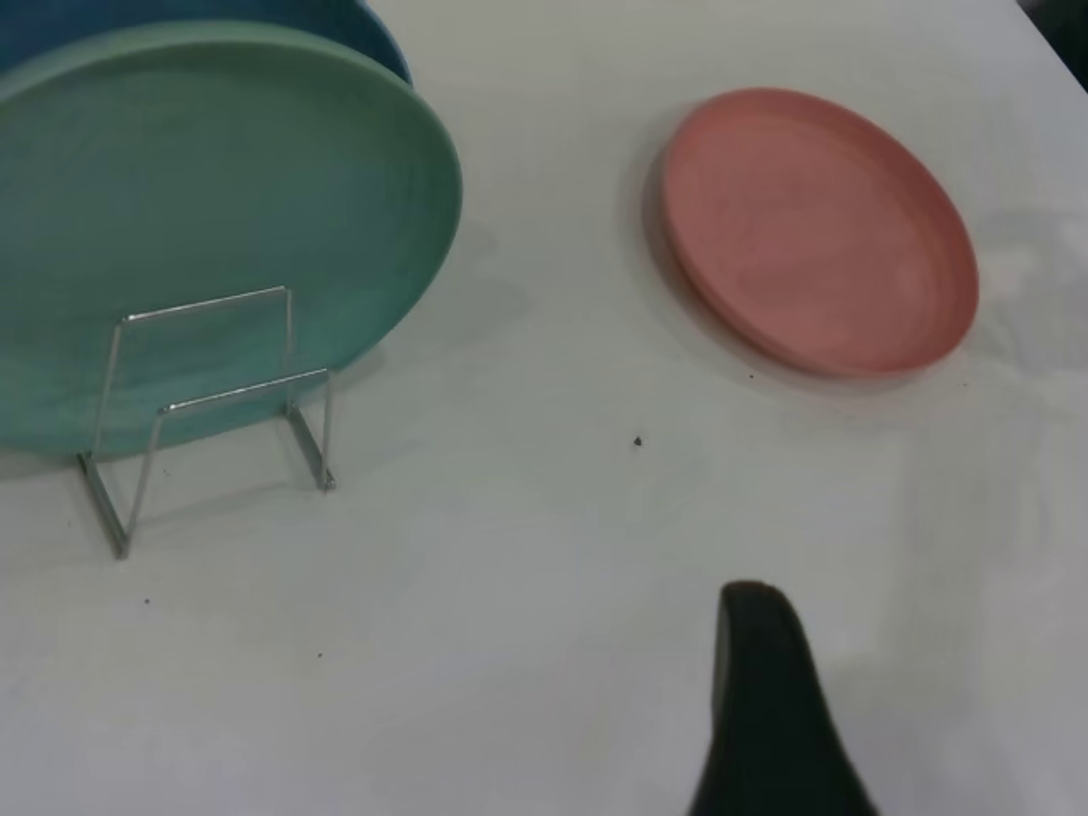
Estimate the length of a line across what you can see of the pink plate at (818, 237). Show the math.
Physical span ≈ 19.6 cm
Opposite edges: (682, 127), (954, 345)
Span in pixels = sqrt((954 - 682)^2 + (345 - 127)^2) = 349 px
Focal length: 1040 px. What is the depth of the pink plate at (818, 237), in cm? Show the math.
Distance = focal length * physical span / span in pixels = 1040 * 19.6 / 349 = 58.4 cm
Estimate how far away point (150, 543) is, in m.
0.405
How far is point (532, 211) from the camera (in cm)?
55.2
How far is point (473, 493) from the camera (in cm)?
46.0
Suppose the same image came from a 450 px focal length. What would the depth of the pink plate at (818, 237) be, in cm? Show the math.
Distance = focal length * physical span / span in pixels = 450 * 19.6 / 349 = 25.3 cm
